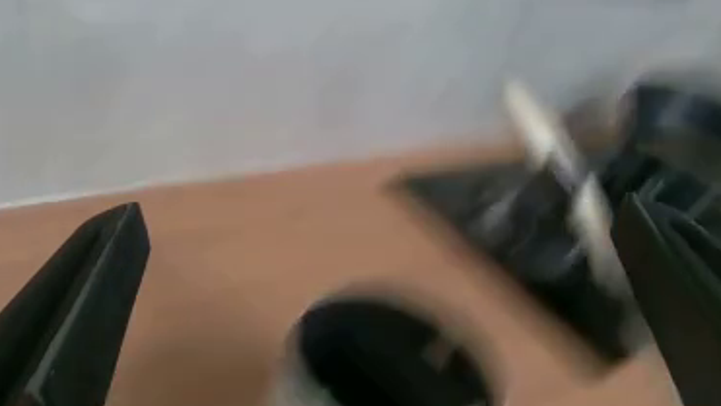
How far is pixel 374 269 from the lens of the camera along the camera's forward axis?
82.3 centimetres

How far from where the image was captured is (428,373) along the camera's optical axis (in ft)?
1.40

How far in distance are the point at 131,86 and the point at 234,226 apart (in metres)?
0.21

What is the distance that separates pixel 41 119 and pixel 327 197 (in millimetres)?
398

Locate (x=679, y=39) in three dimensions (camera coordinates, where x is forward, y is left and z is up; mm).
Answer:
(1500, -728, 371)

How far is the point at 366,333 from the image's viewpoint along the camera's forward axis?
44.0 cm

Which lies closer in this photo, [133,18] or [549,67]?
[133,18]

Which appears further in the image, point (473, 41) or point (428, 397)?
point (473, 41)

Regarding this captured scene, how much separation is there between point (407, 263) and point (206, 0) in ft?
1.35

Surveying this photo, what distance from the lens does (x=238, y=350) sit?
0.64 meters

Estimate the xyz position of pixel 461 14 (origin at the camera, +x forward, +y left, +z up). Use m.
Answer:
(1.044, -0.160, 0.300)

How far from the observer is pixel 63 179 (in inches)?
30.43

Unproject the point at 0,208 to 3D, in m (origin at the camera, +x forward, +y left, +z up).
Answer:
(0.724, 0.421, -0.007)

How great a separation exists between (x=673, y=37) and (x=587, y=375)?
1025 mm

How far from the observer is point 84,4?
66.7cm

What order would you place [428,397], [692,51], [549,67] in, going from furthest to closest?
[692,51] → [549,67] → [428,397]

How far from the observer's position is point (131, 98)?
2.504 ft

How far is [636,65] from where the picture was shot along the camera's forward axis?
4.823ft

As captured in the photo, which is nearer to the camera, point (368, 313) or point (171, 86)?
point (368, 313)

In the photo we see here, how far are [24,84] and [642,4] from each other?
1.17 metres

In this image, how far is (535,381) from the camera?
0.73m

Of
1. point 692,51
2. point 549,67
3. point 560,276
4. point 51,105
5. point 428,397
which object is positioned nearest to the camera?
point 428,397

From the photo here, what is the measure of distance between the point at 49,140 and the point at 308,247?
33.5 centimetres
